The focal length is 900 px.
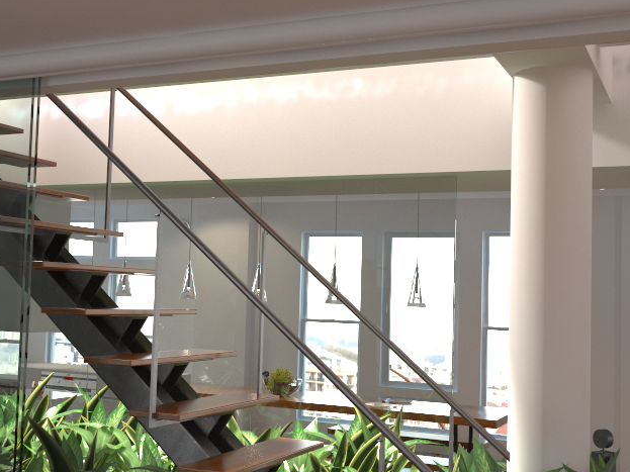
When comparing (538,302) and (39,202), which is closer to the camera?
(538,302)

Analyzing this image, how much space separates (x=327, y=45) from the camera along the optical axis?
2500 mm

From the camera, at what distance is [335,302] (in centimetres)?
511

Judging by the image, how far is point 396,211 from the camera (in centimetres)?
501

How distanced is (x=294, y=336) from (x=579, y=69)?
185 centimetres

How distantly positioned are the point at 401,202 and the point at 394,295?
1.69ft

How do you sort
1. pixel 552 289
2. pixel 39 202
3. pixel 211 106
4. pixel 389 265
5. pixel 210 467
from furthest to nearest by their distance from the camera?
pixel 39 202 → pixel 211 106 → pixel 389 265 → pixel 552 289 → pixel 210 467

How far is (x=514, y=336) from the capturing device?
3814 millimetres

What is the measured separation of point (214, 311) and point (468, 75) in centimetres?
203

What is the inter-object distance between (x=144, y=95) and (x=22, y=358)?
294 cm

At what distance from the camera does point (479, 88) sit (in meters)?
4.73

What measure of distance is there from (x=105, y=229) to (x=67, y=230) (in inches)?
9.6

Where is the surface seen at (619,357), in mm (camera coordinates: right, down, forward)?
(2932, 1172, 8860)

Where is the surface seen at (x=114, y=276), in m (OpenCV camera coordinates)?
(-1.29, 0.26, 5.72)

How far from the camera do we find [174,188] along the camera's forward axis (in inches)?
220

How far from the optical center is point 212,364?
539 cm

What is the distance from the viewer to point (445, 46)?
8.06 feet

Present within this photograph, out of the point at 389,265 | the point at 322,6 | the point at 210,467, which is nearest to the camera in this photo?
the point at 322,6

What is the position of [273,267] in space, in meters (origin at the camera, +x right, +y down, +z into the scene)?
(-0.25, 0.18, 5.28)

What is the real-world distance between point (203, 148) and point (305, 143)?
26.4 inches

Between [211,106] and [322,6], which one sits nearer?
[322,6]

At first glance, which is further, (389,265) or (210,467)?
(389,265)

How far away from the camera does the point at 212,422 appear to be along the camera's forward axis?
3231 mm
